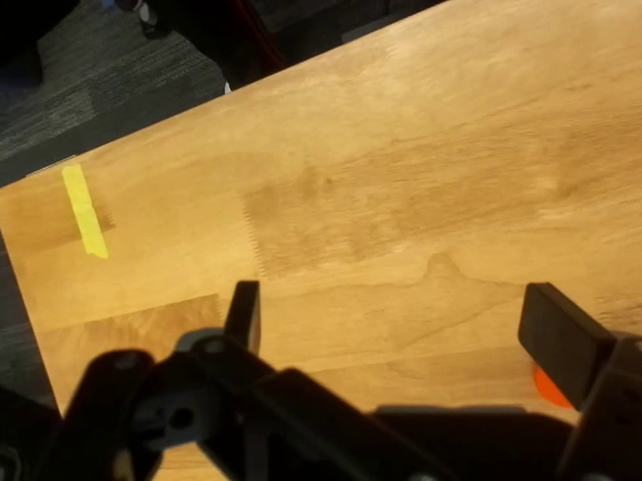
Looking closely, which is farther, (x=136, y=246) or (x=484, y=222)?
(x=136, y=246)

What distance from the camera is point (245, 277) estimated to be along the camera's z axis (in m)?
0.39

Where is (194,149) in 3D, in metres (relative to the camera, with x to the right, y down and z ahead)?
(-0.099, -0.071, 0.383)

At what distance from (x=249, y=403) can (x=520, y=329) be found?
0.11 metres

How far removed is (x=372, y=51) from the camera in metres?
0.33

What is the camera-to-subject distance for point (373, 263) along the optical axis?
35.0 cm

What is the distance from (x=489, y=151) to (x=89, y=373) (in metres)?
0.27

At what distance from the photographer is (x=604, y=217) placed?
29.7 centimetres

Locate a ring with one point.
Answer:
(548, 388)

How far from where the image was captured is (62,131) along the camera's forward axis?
4.222 feet

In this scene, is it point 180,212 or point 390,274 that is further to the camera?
point 180,212

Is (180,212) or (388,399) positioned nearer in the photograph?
(388,399)

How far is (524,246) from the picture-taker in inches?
12.40

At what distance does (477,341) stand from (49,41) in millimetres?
1358

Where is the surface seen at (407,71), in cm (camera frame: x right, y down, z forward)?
(5.6, -11.0, 32.1)

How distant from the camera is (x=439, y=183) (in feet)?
1.07

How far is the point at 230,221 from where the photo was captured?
15.05 inches

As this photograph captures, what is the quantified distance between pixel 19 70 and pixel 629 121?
1393 mm
